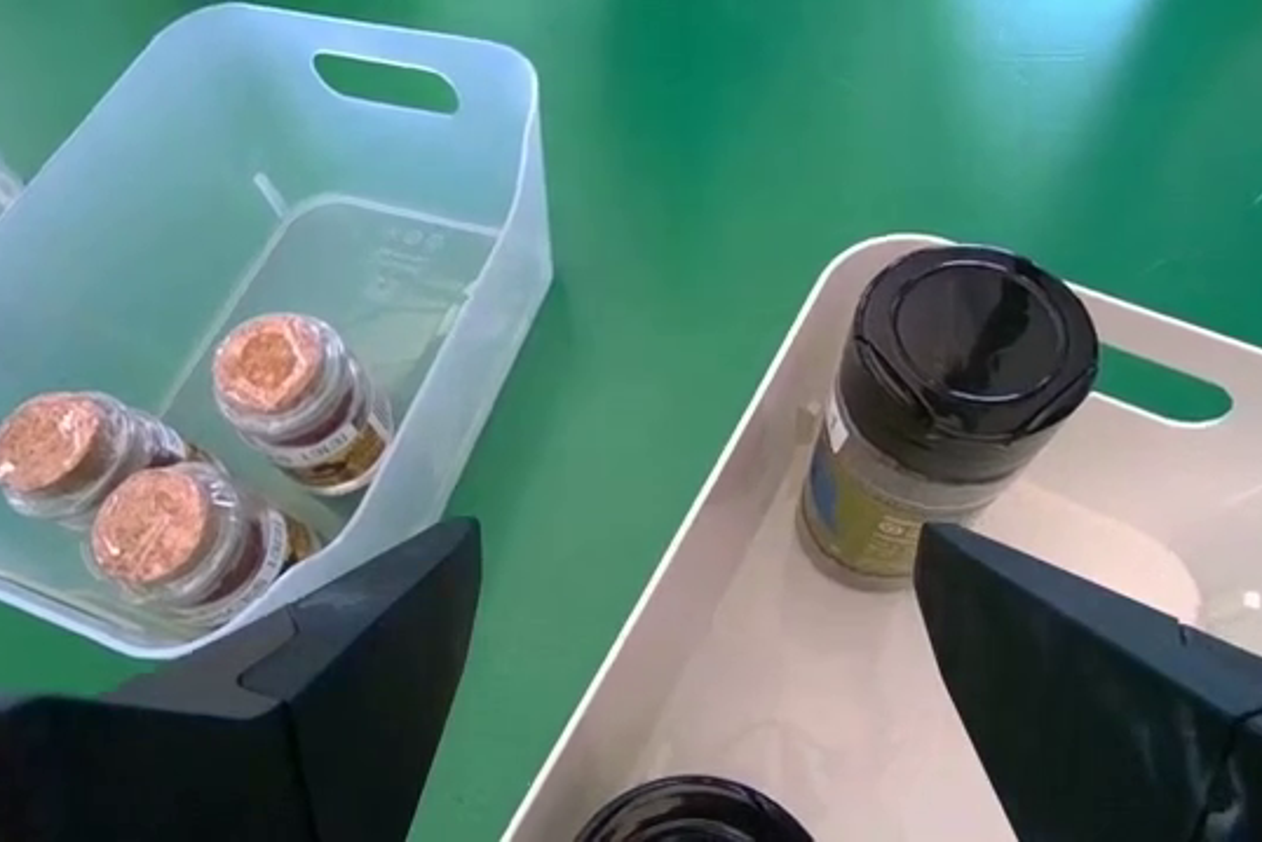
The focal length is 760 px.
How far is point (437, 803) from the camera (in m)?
0.215
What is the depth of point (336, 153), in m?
0.298
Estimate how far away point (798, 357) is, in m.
0.190
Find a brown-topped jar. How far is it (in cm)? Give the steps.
Location: (306, 409)
Edge pixels: (254, 444), (356, 361)
Apparent size = √((356 - 254)² + (444 - 361)²) = 132 px
Real size ≈ 3.7 cm
Distance = focal length × real size / apparent size = 760 × 3.7 / 132 = 21.3 cm
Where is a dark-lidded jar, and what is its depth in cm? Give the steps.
Location: (972, 348)
Edge pixels: (847, 341), (1008, 482)
Apparent size = √((1008 - 847)² + (482 - 341)²) = 214 px
Real size ≈ 4.3 cm
Distance = focal length × real size / apparent size = 760 × 4.3 / 214 = 15.3 cm
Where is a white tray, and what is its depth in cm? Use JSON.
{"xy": [770, 688], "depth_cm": 21.9}
